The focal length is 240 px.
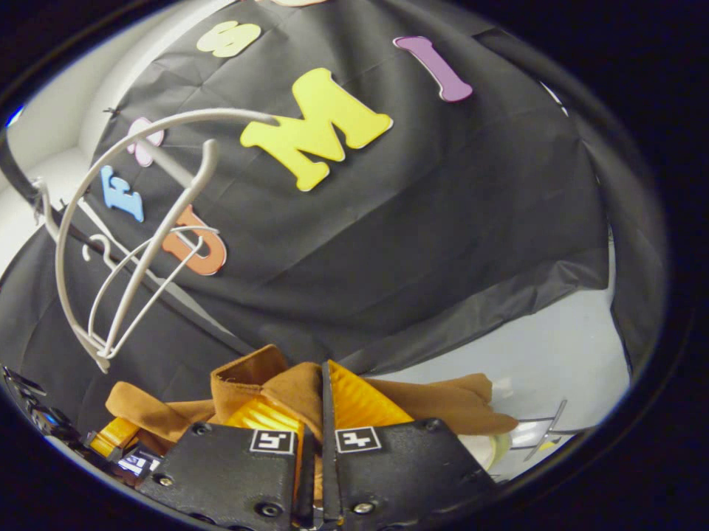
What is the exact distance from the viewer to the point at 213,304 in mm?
881

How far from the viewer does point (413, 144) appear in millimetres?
548

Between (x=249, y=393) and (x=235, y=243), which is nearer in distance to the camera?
(x=249, y=393)

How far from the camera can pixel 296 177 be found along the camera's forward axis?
59.9cm

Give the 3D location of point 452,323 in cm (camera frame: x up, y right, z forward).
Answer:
(-29.2, 45.9, 99.7)

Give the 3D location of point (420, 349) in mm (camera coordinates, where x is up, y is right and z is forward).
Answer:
(-449, 330, 1040)

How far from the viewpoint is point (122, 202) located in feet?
1.827

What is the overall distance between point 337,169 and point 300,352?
0.913m

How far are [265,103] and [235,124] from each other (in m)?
0.108

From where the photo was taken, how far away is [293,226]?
27.08 inches

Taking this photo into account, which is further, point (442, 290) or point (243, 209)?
point (442, 290)

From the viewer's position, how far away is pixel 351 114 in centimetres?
49.4

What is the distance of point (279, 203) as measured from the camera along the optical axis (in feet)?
2.103

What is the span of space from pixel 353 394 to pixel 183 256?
911mm

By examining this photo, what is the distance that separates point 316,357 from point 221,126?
1.160 m

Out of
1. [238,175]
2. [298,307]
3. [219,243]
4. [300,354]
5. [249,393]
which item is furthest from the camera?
[300,354]

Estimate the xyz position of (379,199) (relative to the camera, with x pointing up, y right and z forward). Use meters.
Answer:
(0.210, 0.074, 0.644)

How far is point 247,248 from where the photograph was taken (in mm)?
719

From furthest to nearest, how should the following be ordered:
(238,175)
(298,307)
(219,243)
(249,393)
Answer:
(298,307), (219,243), (238,175), (249,393)

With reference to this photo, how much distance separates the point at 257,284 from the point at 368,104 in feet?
2.495

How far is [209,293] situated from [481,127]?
1192mm

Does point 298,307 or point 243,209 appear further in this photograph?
point 298,307

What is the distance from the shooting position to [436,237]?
738 millimetres
